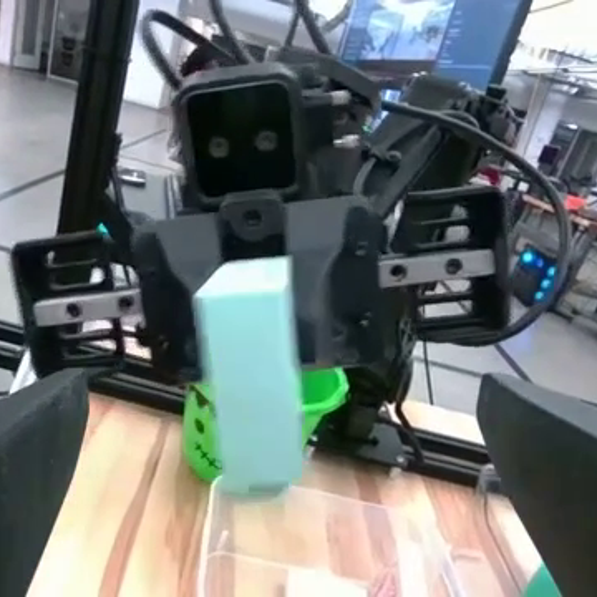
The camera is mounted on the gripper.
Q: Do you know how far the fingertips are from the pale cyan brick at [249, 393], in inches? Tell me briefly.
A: 0.6 in in a straight line.
